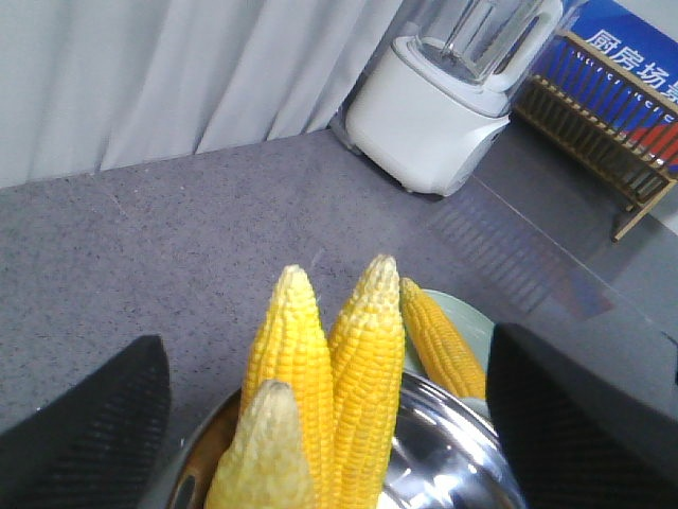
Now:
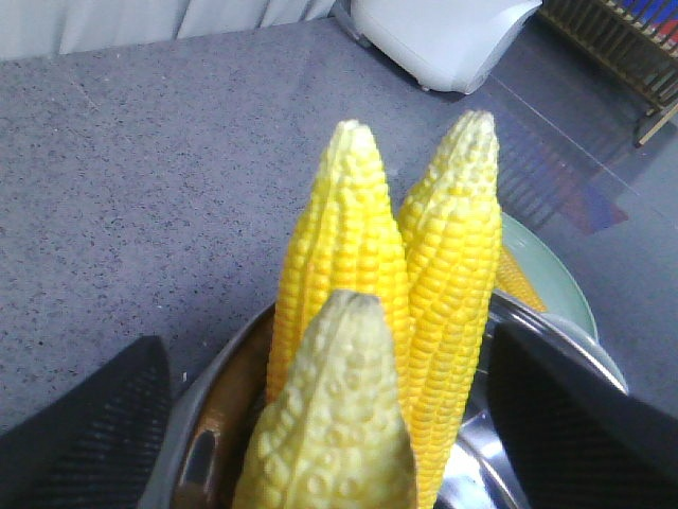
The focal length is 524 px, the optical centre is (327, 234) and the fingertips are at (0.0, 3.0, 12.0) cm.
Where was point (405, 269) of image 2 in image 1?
[328, 364]
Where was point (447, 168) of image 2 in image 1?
[363, 292]
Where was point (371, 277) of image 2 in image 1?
[302, 369]
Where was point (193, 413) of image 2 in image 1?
[181, 462]
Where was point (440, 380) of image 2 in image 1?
[361, 445]
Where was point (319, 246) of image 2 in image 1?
[269, 348]
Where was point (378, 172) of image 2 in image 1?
[309, 299]
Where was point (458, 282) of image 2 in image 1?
[370, 373]
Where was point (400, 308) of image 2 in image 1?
[324, 391]
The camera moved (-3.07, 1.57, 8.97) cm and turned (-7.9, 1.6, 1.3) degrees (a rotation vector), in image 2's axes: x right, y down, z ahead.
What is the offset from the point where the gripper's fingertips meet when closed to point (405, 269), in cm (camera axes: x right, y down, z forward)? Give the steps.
Same point in image 1: (328, 364)
Lens distortion: small
With the camera's turn undone = (328, 364) rotated by (7.9, -1.6, -1.3) degrees = (316, 290)
Disparity in x = 316 − 405 = -89 px
Pixels from centre = 316 − 327 = -11 px
Depth = (focal length × move right − pixels from centre × move ahead) / disparity = (524 × (-3.07) − (-11) × 8.97) / (-89) = (-1608.68 − (-98.67)) / (-89) = -1510.01 / (-89) = 17.0 cm
Right of the camera = (x − centre x) × depth / focal length = (405 − 327) × 17.0 / 524 = 2.5 cm
Down from the camera = (y − centre y) × depth / focal length = (269 − 234) × 17.0 / 524 = 1.1 cm
From the fingertips = (right, down, depth) − fingertips = (2.5, 1.1, 17.0) − (0.0, 3.0, 12.0) = (2.5, -1.9, 5.0) cm
Between the fingers? no
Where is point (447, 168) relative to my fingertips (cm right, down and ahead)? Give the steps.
Same point in image 1: (363, 292)
Lens distortion: small
With the camera's turn undone = (363, 292) rotated by (7.9, -1.6, -1.3) degrees = (349, 219)
Disparity in x = 349 − 447 = -98 px
Pixels from centre = 349 − 327 = 22 px
Depth = (focal length × move right − pixels from centre × move ahead) / disparity = (524 × (-3.07) − 22 × 8.97) / (-98) = (-1608.68 − 197.34) / (-98) = -1806.02 / (-98) = 18.4 cm
Right of the camera = (x − centre x) × depth / focal length = (447 − 327) × 18.4 / 524 = 4.2 cm
Down from the camera = (y − centre y) × depth / focal length = (168 − 234) × 18.4 / 524 = -2.3 cm
From the fingertips = (right, down, depth) − fingertips = (4.2, -2.3, 18.4) − (0.0, 3.0, 12.0) = (4.2, -5.3, 6.4) cm
Between the fingers? no
